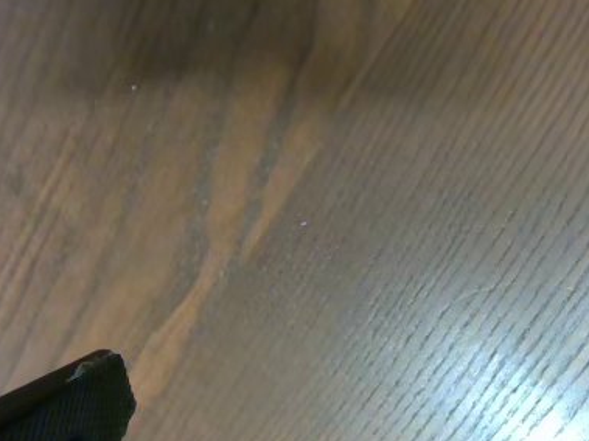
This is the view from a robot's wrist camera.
The distance between the lens and the surface at column 30, row 435 is 76 millimeters.
The photo places the surface at column 118, row 328 at a depth of 237 millimeters.
The actual distance between the surface at column 230, row 342 and the surface at column 30, row 435 is close to 151 millimeters.
The surface at column 230, row 342 has a depth from the camera of 226 millimeters.
The surface at column 98, row 260 appears at a camera distance of 233 millimeters.
The distance of the surface at column 98, row 260 from the surface at column 118, row 328 is about 32 millimeters.
